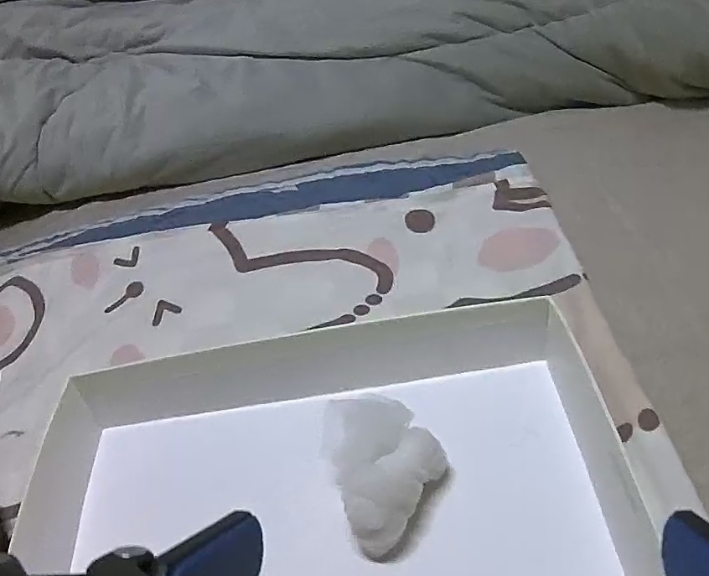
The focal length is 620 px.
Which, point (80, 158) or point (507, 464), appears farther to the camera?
point (80, 158)

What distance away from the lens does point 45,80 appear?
739 mm

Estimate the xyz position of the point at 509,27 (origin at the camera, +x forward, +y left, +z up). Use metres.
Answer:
(0.676, -0.169, 0.312)

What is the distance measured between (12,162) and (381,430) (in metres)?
0.630

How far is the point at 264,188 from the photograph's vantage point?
0.639m

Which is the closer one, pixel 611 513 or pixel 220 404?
pixel 611 513

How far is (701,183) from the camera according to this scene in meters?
0.558

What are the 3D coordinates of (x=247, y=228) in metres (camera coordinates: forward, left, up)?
(0.542, 0.094, 0.053)

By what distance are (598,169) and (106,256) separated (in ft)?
1.596

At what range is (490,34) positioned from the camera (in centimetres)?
68.0

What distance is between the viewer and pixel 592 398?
0.304 m

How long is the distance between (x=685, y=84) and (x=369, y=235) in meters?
0.480

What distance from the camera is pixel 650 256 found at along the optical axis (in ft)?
1.563

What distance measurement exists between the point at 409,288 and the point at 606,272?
15.9cm

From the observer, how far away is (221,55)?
28.31 inches

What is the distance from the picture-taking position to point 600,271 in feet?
1.549

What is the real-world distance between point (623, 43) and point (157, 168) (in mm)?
569

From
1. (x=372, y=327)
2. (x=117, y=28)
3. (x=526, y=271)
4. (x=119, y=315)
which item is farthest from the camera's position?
(x=117, y=28)

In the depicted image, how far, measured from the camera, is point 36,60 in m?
0.763

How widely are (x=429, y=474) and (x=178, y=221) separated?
0.372 m

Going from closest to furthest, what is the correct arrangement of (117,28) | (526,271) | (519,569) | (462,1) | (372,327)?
(519,569), (372,327), (526,271), (462,1), (117,28)

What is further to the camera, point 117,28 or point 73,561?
point 117,28

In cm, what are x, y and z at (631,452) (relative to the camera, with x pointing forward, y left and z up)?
(29.8, -14.5, -8.6)
